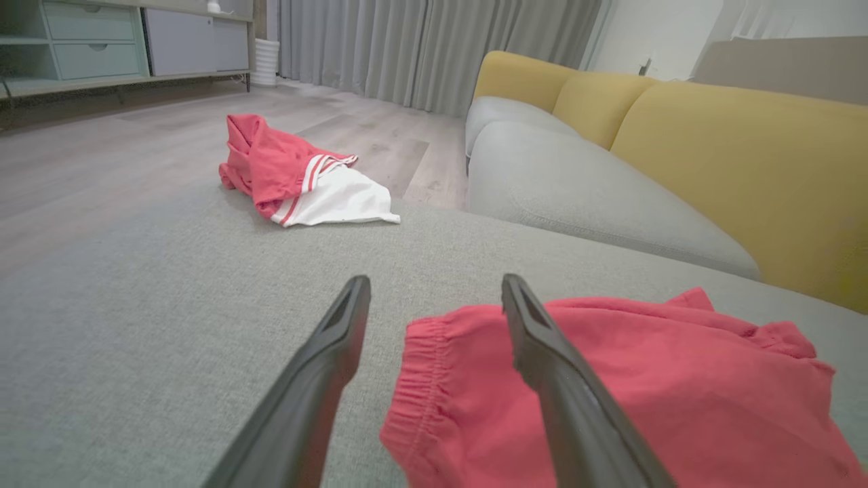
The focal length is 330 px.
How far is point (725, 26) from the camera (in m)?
1.398
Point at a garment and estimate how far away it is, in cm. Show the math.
Location: (306, 188)
Opposite edges: (229, 153), (396, 222)
Apparent span = sqrt((396 - 229)^2 + (222 - 153)^2) = 181 px
Actual span ≈ 18.8 cm
Depth = focal length * actual span / apparent span = 330 * 18.8 / 181 = 34.3 cm
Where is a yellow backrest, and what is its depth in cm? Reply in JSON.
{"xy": [757, 153], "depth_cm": 76.8}
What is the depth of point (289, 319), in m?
0.224
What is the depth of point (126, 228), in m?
0.288
